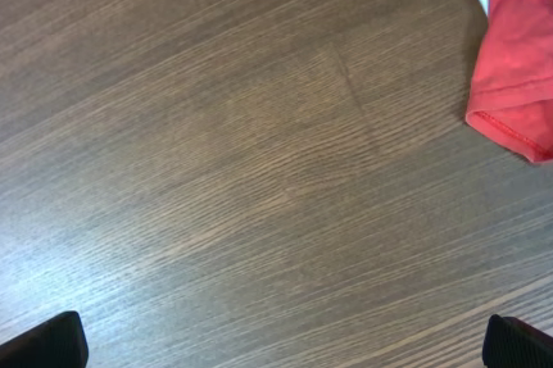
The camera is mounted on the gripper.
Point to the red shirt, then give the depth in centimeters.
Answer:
x=542, y=81, 29.0 cm
